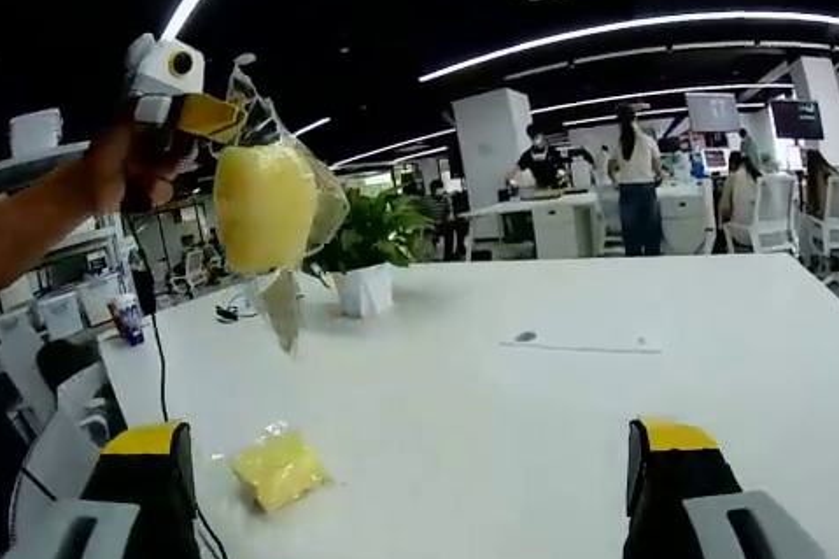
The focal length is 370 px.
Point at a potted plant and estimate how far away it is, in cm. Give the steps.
Location: (375, 240)
Endpoints: (339, 300), (398, 192)
Apparent size = sqrt((398 - 339)^2 + (300 - 192)^2) = 123 px
Actual size: about 32.0 cm
Distance = focal length * actual size / apparent size = 370 * 32.0 / 123 = 96.3 cm
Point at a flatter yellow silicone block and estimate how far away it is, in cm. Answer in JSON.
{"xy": [281, 468], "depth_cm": 33.4}
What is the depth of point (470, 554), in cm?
23.4
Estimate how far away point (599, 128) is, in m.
5.617
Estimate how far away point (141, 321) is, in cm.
104.6
